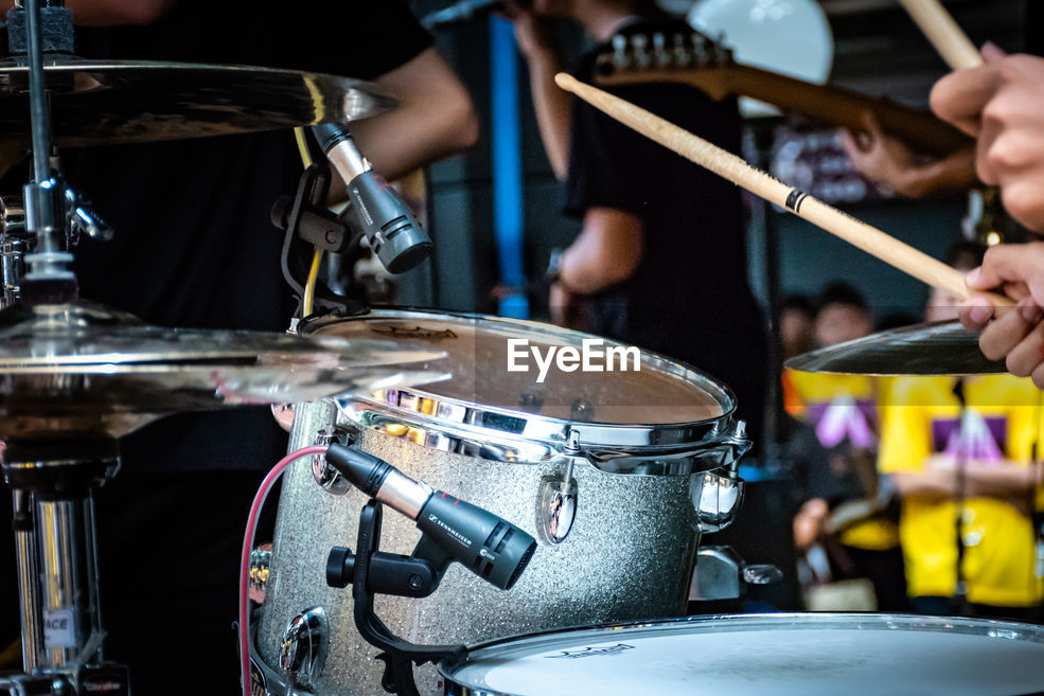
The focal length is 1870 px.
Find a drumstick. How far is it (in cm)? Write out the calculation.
Location: (776, 192)
Endpoints: (556, 77), (1008, 301)
Size in pixels = sqrt((1008 - 556)^2 + (301 - 77)^2) = 504 px
Real size ≈ 31.1 cm
Depth = focal length * real size / size in pixels = 1870 * 31.1 / 504 = 115.4 cm
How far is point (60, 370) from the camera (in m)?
0.90
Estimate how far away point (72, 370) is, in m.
0.90
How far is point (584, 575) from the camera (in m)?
1.20
